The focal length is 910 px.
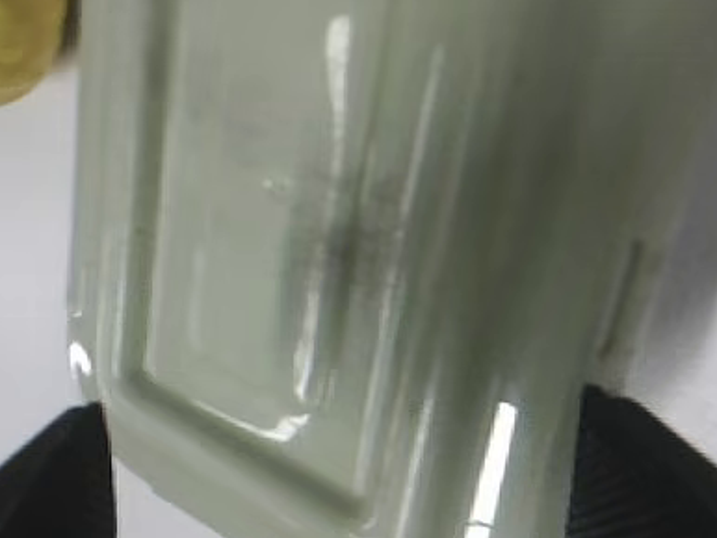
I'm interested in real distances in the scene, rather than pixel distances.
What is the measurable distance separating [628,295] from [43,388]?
218 mm

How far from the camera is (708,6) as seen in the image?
10.9cm

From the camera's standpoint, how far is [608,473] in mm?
108

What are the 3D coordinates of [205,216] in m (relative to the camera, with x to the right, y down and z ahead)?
(-0.025, -0.009, 0.149)

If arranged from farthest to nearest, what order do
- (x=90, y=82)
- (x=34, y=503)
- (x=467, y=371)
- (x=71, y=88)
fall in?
(x=71, y=88)
(x=90, y=82)
(x=467, y=371)
(x=34, y=503)

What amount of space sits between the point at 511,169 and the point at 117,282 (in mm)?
79

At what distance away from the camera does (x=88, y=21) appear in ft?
0.514

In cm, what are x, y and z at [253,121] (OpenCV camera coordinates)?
(-1.6, -2.3, 13.9)

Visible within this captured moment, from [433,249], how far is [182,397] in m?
0.061

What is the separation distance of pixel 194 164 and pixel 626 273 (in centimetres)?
7.0

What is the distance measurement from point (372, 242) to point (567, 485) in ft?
0.147

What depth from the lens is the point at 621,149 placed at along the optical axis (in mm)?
112

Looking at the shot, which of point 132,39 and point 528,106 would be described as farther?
point 132,39

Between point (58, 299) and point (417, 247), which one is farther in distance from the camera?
point (58, 299)

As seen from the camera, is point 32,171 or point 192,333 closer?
point 192,333

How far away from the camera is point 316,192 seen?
0.135 m

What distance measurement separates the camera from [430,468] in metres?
0.134

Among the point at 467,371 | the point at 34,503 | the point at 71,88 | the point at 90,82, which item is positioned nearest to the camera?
the point at 34,503

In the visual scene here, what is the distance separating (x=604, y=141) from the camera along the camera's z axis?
0.368ft

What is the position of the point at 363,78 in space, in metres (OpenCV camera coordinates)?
(0.001, -0.026, 0.126)

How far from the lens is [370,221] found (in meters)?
0.131

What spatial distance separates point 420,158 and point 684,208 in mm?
64

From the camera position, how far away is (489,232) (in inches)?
4.75
